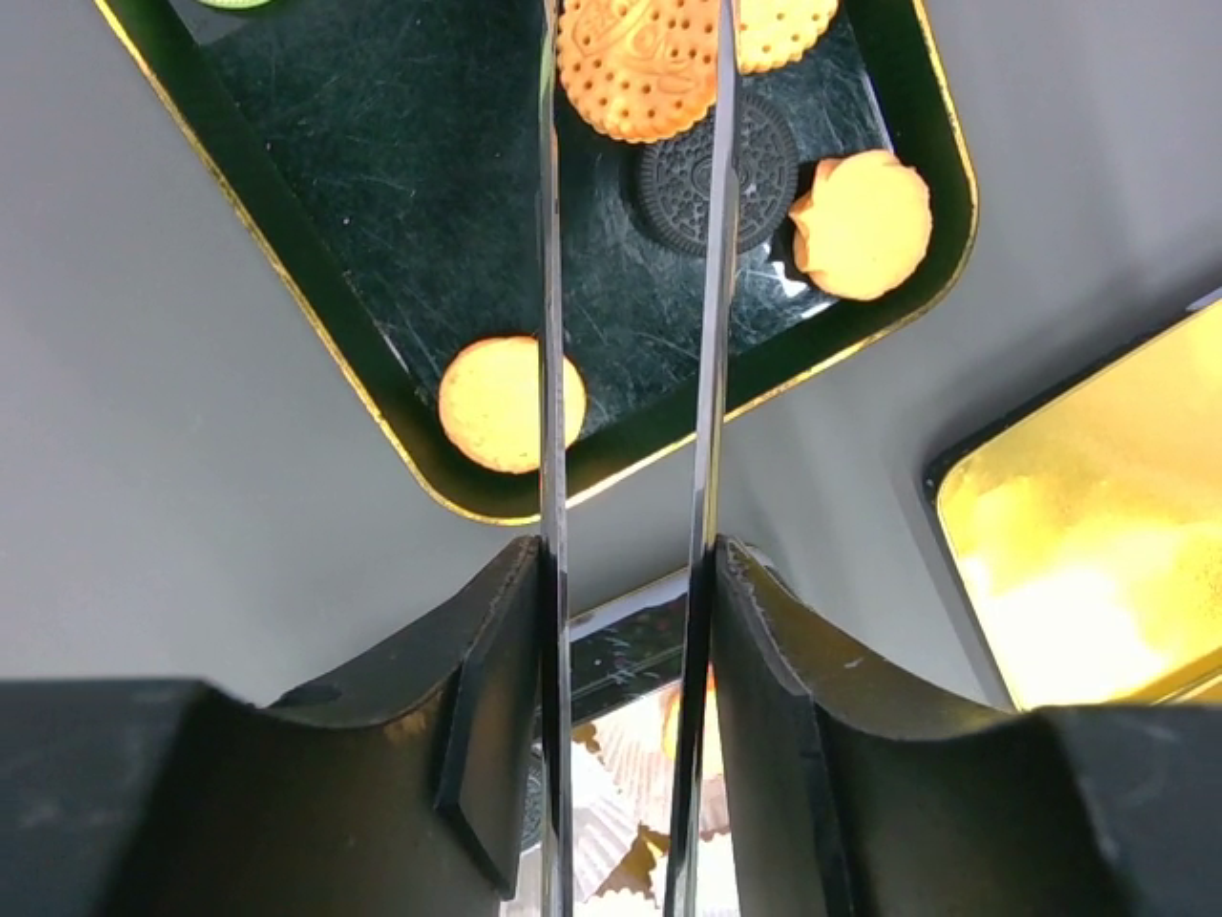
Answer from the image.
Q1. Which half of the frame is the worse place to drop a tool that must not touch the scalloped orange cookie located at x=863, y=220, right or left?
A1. right

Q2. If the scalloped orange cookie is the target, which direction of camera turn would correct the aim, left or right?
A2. right

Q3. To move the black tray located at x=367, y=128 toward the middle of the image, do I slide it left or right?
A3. right

